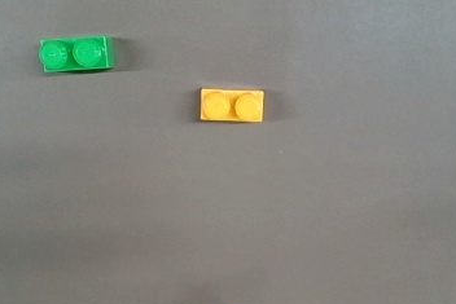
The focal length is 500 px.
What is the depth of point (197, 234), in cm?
57.0
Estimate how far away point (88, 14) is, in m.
0.51
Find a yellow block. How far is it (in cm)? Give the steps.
Location: (220, 105)
Edge pixels: (201, 104), (262, 104)
Span in pixels = 262 − 201 = 61 px
Physical span ≈ 6.0 cm
Depth = focal length × physical span / span in pixels = 500 × 6.0 / 61 = 49.2 cm
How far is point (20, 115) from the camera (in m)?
0.53
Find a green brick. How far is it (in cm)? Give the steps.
Location: (77, 53)
Edge pixels: (39, 56), (113, 52)
Span in pixels = √((113 − 39)² + (56 − 52)²) = 74 px
Physical span ≈ 6.8 cm
Depth = focal length × physical span / span in pixels = 500 × 6.8 / 74 = 45.9 cm
